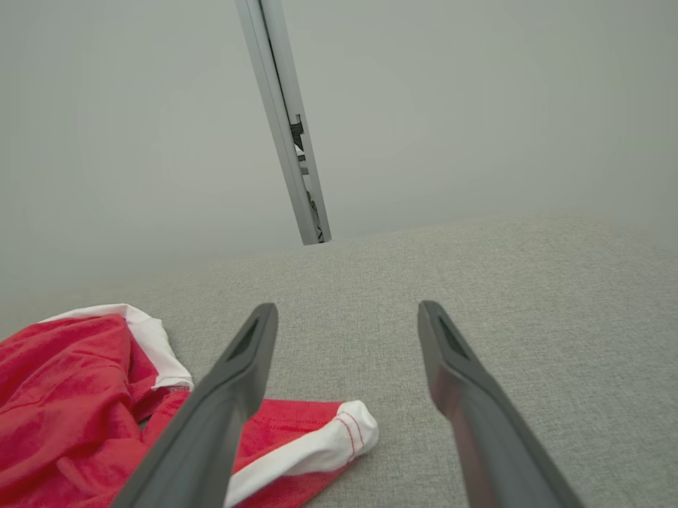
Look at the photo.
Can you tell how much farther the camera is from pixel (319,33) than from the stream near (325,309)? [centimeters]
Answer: not in view
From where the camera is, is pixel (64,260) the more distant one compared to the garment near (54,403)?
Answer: yes
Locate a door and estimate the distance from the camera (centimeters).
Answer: not in the image
